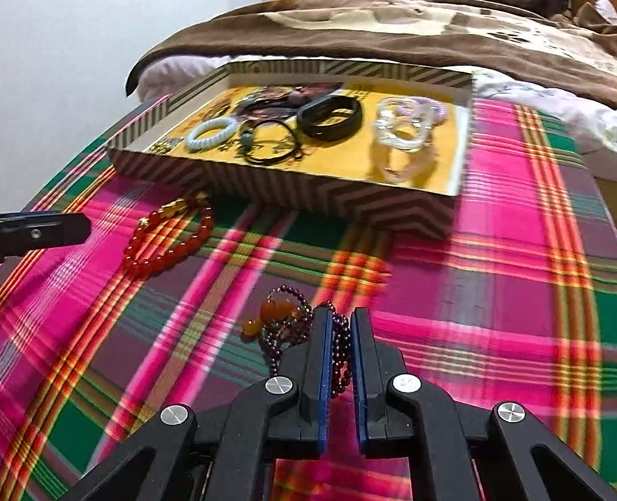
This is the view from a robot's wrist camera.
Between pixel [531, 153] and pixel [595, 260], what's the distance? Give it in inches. Around 5.0 in.
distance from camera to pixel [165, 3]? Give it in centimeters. 126.3 cm from the camera.
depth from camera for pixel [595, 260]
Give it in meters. About 0.159 m.
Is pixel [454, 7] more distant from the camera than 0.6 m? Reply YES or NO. YES
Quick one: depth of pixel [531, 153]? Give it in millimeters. 243 mm.
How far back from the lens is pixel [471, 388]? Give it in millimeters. Estimated at 130 mm.
